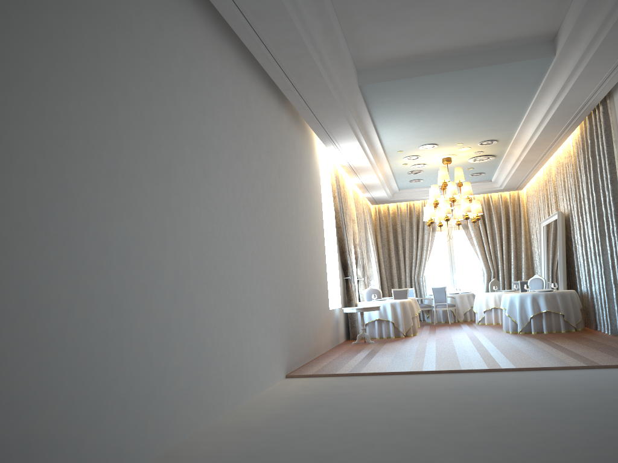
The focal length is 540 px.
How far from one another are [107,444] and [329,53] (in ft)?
17.9

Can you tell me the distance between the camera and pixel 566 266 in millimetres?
13087

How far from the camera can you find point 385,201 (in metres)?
18.1

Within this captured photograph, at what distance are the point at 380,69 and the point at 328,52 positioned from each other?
1.61 meters

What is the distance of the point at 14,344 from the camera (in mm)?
2769

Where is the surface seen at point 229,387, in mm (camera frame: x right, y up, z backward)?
(-812, -1602, -5475)

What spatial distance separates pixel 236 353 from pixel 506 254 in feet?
45.2

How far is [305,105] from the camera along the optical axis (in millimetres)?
8424

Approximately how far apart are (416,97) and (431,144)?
10.5 ft

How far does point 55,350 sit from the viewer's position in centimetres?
306

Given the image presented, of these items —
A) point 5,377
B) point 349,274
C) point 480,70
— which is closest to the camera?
point 5,377

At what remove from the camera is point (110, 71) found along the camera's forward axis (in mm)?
3872

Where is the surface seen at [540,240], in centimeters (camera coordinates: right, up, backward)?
(619, -23, -1432)

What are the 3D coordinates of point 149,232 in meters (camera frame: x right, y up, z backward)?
(-1.25, -0.01, -4.21)

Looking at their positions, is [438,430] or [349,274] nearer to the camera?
[438,430]

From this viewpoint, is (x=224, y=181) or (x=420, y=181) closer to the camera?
(x=224, y=181)

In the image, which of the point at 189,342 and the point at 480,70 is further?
the point at 480,70

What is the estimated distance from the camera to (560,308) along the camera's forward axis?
10976 millimetres

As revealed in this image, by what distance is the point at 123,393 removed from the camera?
12.0 feet

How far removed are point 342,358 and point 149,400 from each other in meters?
5.36

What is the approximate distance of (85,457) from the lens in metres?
3.23

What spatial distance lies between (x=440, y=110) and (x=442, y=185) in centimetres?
357

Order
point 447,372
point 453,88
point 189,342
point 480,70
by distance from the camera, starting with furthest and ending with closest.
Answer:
point 453,88
point 480,70
point 447,372
point 189,342
